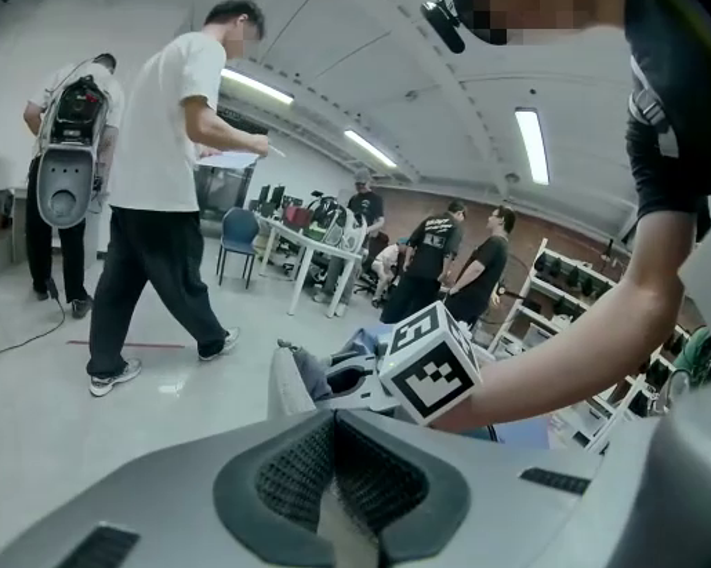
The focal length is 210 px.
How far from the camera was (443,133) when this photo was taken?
2.906 m

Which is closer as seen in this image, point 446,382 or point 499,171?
point 446,382

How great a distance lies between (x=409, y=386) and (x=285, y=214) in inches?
103.33

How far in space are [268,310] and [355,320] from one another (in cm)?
112.6

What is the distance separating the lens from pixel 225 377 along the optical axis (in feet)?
3.198

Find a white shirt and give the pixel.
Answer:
(167,166)

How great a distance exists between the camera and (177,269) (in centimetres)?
68.1

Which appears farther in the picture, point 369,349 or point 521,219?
point 521,219

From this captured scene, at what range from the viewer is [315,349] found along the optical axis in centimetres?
163.8

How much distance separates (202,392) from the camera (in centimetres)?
80.9

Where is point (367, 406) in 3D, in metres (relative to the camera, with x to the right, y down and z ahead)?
(0.014, 0.120, 0.186)

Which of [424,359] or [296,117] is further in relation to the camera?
[296,117]

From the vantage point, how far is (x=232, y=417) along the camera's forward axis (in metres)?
0.769

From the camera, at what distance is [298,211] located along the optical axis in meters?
2.153

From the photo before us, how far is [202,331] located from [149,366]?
0.392 metres

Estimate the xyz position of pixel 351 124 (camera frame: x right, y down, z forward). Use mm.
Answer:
(-23, -2899, 3383)

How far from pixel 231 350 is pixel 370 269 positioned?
3425 millimetres

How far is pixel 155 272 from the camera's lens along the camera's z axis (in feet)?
2.061
